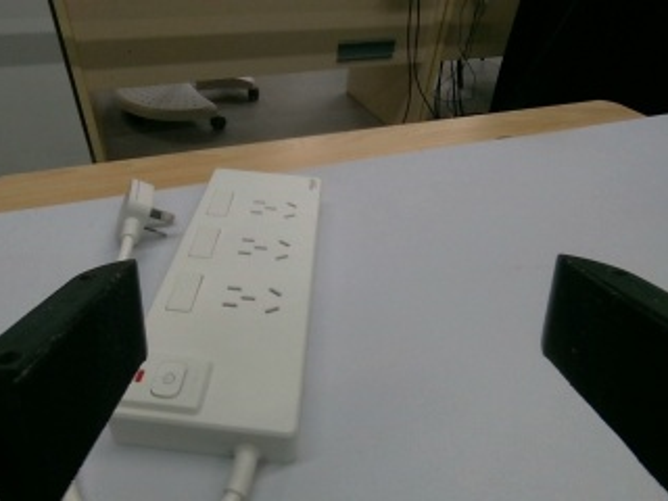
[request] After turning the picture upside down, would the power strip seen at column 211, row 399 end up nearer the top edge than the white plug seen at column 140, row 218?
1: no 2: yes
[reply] 2
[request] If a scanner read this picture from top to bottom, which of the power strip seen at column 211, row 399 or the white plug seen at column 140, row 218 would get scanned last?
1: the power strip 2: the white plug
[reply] 1
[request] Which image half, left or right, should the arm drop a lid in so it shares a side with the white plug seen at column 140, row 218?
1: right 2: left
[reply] 2
